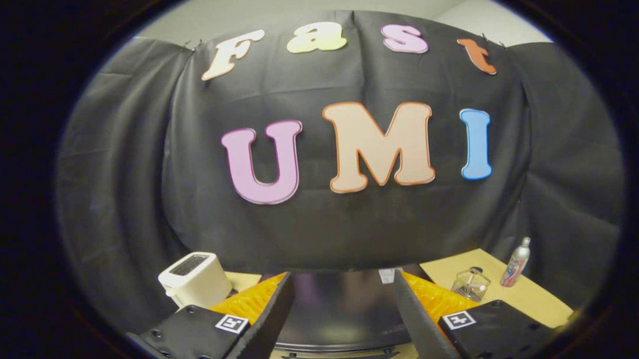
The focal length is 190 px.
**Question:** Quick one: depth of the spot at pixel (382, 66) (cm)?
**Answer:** About 53.8 centimetres.

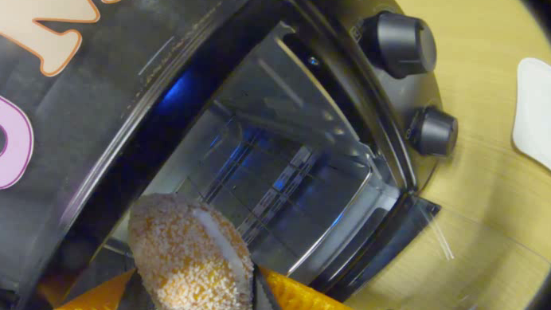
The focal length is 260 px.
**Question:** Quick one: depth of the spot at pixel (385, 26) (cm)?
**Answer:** About 9.1 centimetres.

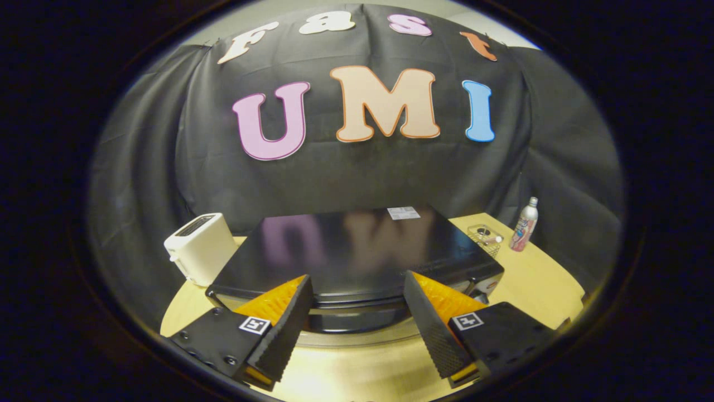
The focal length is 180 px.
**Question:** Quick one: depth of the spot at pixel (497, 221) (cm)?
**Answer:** About 59.6 centimetres.

